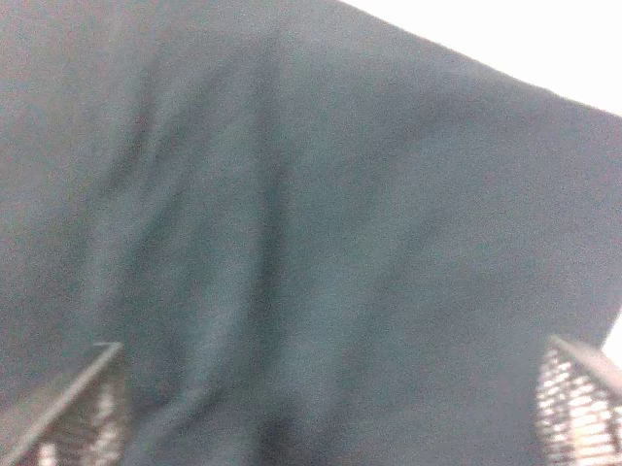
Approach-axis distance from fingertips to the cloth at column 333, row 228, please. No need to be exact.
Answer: About 9cm
